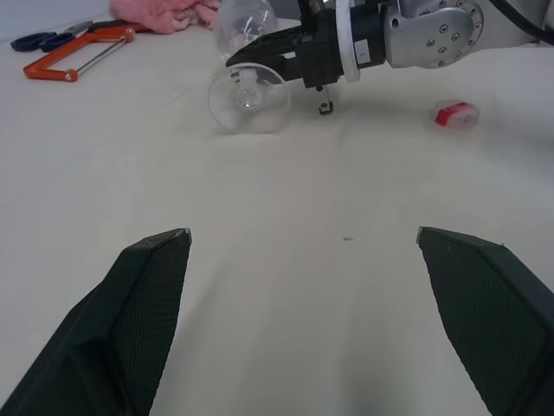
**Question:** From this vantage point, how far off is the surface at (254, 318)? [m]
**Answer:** 0.165 m

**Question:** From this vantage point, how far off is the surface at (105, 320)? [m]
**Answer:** 0.060 m

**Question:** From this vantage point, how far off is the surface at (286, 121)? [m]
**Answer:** 0.318 m

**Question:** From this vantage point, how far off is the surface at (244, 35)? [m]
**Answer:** 0.340 m

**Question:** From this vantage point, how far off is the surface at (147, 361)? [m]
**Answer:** 0.070 m

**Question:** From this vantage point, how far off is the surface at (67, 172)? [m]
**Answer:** 0.257 m

